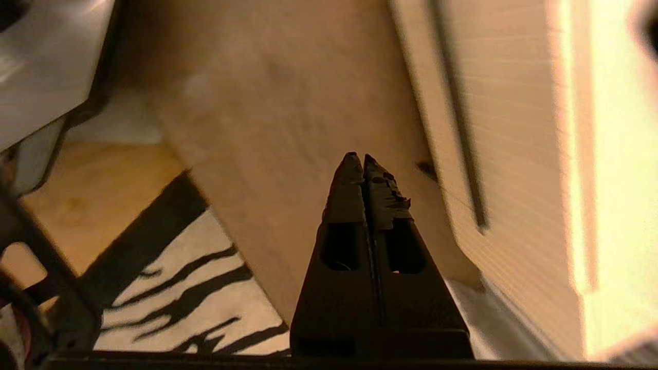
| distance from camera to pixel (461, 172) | 514 millimetres |
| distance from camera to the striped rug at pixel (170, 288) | 704 millimetres |
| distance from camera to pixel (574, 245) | 339 millimetres |
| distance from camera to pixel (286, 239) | 721 millimetres |
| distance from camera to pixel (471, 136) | 429 millimetres |
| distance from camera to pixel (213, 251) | 694 millimetres |
